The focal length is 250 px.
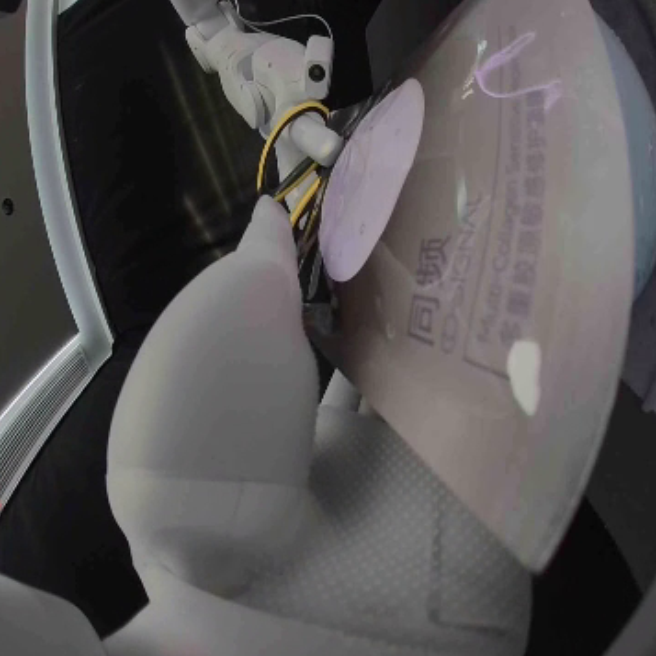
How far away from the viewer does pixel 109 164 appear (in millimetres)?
853

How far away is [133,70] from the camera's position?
0.693 metres

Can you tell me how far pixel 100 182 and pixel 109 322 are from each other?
0.695 metres

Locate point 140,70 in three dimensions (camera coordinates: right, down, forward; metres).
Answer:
(-0.889, -0.976, 0.705)

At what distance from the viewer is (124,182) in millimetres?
911

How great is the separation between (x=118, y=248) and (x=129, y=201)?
236 mm

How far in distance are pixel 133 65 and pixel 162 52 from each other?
0.568ft

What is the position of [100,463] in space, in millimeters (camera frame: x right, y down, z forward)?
(-846, 453, 654)

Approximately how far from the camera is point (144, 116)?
32.02 inches

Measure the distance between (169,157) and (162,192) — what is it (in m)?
0.147

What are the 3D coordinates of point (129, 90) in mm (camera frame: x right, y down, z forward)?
(-965, -915, 734)

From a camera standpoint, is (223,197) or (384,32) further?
(223,197)

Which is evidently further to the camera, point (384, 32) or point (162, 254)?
point (162, 254)

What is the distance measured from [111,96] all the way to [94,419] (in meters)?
1.306

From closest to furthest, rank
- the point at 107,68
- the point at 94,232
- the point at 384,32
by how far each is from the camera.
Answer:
the point at 384,32 < the point at 107,68 < the point at 94,232

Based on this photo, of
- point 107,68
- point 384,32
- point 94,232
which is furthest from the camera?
point 94,232

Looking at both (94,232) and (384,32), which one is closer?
(384,32)

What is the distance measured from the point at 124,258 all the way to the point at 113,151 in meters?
0.476

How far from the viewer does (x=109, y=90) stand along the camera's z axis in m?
0.698

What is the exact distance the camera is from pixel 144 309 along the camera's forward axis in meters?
1.195

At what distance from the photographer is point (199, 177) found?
0.980 m

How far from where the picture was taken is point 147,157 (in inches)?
35.28

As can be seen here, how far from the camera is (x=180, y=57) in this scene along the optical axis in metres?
0.728
